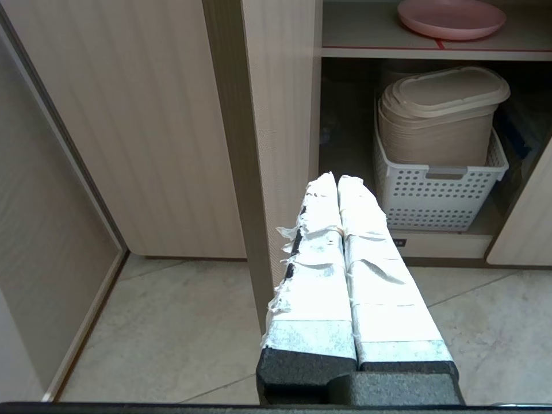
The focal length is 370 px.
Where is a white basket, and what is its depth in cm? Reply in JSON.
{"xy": [431, 197], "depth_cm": 82.3}
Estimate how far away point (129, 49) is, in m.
0.550
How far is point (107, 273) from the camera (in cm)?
86.5
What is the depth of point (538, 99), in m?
0.903
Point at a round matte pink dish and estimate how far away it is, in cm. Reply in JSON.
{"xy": [446, 25], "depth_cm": 70.9}
